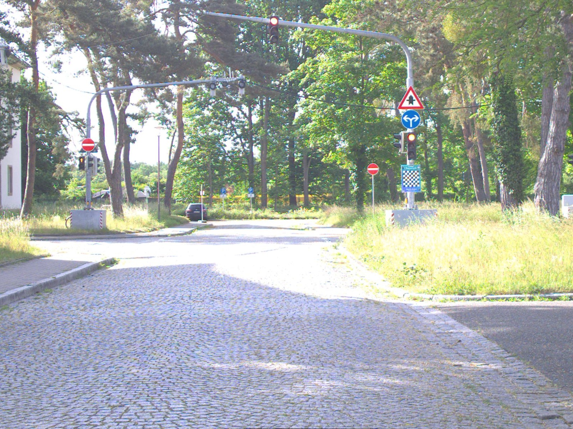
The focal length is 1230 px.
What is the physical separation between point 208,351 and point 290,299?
6.18m

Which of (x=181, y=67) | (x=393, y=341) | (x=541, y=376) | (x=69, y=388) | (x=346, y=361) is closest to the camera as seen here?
(x=69, y=388)

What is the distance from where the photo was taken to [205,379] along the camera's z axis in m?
10.2

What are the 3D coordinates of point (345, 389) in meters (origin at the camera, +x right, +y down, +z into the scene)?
(0.46, 1.38, 9.68)

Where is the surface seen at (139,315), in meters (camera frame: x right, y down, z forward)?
(-1.88, 1.29, 15.70)

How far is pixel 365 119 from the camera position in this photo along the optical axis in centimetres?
6534

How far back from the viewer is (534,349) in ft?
40.6

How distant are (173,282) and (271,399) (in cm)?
1333

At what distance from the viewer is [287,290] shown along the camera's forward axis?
20.2 meters

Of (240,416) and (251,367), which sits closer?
(240,416)

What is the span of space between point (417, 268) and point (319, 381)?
11086 millimetres

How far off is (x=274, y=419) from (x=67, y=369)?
9.88 feet

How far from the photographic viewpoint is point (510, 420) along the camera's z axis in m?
8.72

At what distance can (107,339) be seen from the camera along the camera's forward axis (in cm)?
1323

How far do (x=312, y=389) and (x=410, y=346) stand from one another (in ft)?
10.6

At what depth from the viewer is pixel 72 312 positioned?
54.5 ft

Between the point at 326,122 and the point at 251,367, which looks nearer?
the point at 251,367

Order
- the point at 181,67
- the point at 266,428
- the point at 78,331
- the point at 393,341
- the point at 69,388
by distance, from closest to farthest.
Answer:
the point at 266,428, the point at 69,388, the point at 393,341, the point at 78,331, the point at 181,67

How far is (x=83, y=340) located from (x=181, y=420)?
16.6 feet

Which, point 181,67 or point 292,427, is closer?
point 292,427

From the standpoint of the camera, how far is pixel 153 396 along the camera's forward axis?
30.6ft

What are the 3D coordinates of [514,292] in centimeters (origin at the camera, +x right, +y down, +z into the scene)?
(348, 119, 1875)

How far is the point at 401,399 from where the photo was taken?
946cm
